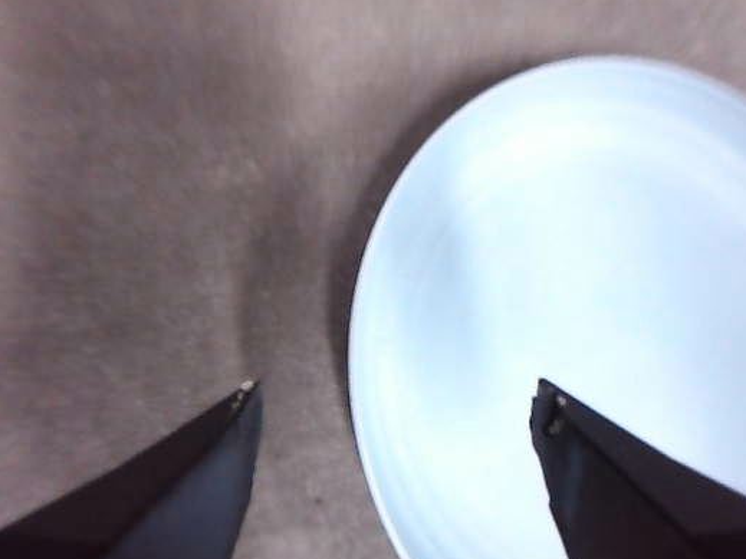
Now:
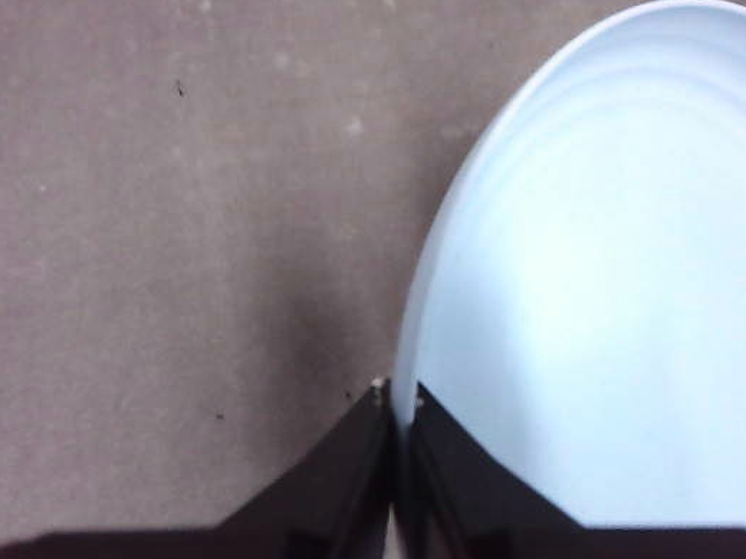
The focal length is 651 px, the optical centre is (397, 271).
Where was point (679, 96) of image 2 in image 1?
out of view
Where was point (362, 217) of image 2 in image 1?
[276, 134]
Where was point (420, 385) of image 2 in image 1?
on the gripper
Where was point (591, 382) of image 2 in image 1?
out of view
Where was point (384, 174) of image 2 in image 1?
[324, 44]
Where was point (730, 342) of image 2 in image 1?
out of view
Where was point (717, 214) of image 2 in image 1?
out of view
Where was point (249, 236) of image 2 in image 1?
[21, 150]
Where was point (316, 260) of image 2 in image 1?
[175, 221]
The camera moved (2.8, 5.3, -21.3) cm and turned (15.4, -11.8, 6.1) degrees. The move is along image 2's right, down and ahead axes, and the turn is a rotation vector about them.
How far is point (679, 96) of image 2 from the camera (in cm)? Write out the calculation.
In image 1: out of view, so can't triangulate
Depth ≈ 18.9 cm
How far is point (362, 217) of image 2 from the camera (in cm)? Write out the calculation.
In image 1: (276, 134)
Lens distortion: small
Without the rotation = (276, 134) rotated by (-15.4, 11.8, -6.1) degrees = (409, 318)
Parallax in y = 318 - 217 = 101 px
Pixels from centre = 318 - 271 = 47 px
Depth = (focal length * move down - pixels from centre * move ahead) / parallax = (651 * 5.3 - 47 * (-21.3)) / 101 = (3450.3 - (-1001.1)) / 101 = 4451.4 / 101 = 44.1 cm
